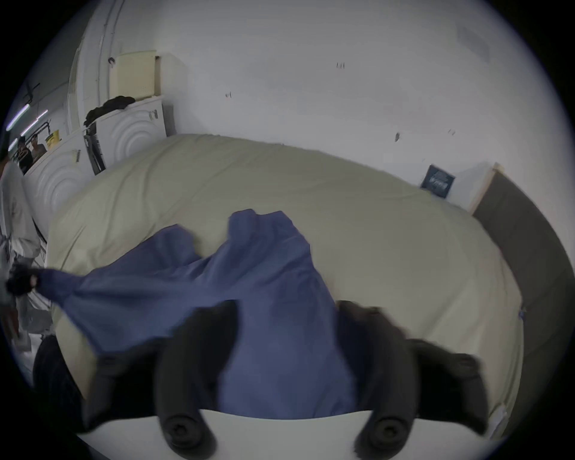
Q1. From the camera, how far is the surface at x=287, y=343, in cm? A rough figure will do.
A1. about 18 cm

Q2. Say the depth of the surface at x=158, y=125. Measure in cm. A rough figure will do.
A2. about 89 cm

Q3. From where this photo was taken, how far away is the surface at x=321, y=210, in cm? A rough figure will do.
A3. about 39 cm

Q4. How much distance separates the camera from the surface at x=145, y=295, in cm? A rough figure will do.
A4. about 19 cm

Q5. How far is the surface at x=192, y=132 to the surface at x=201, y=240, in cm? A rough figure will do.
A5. about 123 cm

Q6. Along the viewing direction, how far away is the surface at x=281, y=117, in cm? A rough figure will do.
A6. about 78 cm

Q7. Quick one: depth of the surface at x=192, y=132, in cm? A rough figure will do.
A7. about 104 cm

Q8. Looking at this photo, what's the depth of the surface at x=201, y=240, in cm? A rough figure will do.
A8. about 29 cm

